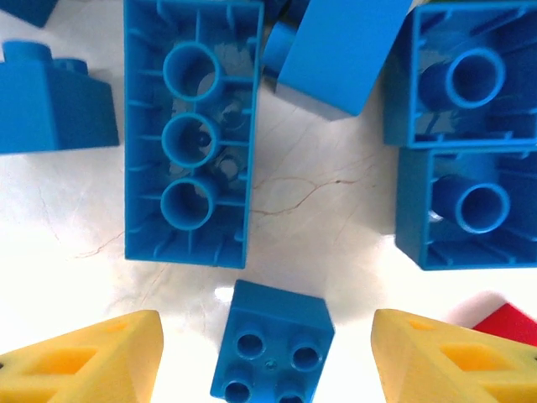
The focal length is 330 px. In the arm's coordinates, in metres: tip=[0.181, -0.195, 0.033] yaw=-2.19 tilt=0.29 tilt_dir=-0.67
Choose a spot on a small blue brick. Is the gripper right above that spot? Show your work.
Small blue brick: pixel (273, 348)
Spot straight below the gripper: (266, 324)
Gap right in the image ~ 0.002 m
Gap up in the image ~ -0.007 m
Image right, in the arm's axes = (cos(yaw), sin(yaw)) = (cos(-2.19), sin(-2.19)) = (-0.580, -0.814)
Image up, in the arm's axes = (-sin(yaw), cos(yaw)) = (0.814, -0.580)
Move = gap right * image right + gap up * image up = 0.002 * (-0.580, -0.814) + (-0.007) * (0.814, -0.580) = (-0.007, 0.002) m
New position = tip + move = (0.181, -0.195) + (-0.007, 0.002) = (0.174, -0.193) m
Distance to move = sqrt((-0.007)**2 + 0.002**2) = 0.007 m
Lined up (within 0.02 m)? 0.007 < 0.02, so yes
